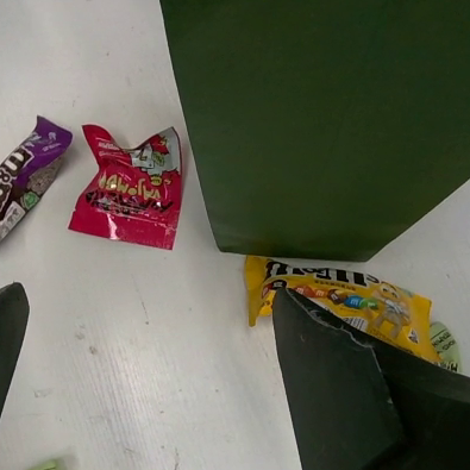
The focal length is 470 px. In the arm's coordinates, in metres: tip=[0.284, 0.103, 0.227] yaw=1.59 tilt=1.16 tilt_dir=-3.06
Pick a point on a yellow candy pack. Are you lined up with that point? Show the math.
Yellow candy pack: pixel (340, 300)
Spot straight below the gripper: (200, 344)
Error right in the image ≈ 0.094 m
Error up in the image ≈ 0.024 m
Image right, in the arm's axes = (cos(yaw), sin(yaw)) = (cos(1.59), sin(1.59)) = (-0.019, 1.000)
Image up, in the arm's axes = (-sin(yaw), cos(yaw)) = (-1.000, -0.019)
Move = error right × image right + error up × image up = 0.094 × (-0.019, 1.000) + 0.024 × (-1.000, -0.019) = (-0.026, 0.094) m
Target = tip + move = (0.284, 0.103) + (-0.026, 0.094) = (0.258, 0.197) m
Length of the move = √((-0.026)² + 0.094²) = 0.098 m
Lined up (within 0.02 m)? 0.098 ≥ 0.02, so no
